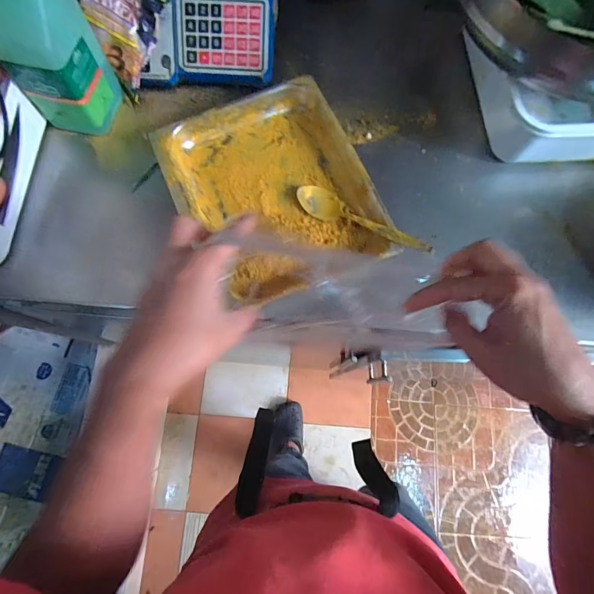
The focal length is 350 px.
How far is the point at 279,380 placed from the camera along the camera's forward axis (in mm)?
1231

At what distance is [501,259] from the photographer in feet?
0.803

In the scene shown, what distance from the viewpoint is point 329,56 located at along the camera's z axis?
2.094 feet

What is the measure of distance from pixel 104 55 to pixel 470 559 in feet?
5.093

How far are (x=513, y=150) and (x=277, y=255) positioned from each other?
0.345m

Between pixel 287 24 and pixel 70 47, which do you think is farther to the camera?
pixel 287 24

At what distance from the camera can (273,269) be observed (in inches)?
17.06

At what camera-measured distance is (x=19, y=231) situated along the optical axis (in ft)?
1.498

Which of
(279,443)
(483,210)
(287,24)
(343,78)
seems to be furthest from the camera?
(279,443)

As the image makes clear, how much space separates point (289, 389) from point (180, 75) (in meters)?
0.990

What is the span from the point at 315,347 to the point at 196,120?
898 millimetres

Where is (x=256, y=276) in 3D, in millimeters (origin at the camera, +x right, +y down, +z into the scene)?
(-49, -26, 433)

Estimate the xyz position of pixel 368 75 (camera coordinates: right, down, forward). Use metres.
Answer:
(0.133, -0.409, 0.652)

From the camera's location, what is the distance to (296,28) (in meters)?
0.605

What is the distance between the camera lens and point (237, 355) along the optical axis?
3.670 feet

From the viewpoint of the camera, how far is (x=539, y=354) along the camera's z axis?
0.679 feet

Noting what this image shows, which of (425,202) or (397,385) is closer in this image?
(425,202)

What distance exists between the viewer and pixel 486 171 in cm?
49.7

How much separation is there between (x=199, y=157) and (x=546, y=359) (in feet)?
1.527

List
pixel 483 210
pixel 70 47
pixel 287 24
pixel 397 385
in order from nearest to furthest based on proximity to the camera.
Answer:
1. pixel 70 47
2. pixel 483 210
3. pixel 287 24
4. pixel 397 385

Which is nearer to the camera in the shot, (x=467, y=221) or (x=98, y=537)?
(x=98, y=537)

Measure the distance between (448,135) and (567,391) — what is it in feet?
1.417

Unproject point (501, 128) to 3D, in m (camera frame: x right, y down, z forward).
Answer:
(0.268, -0.222, 0.464)
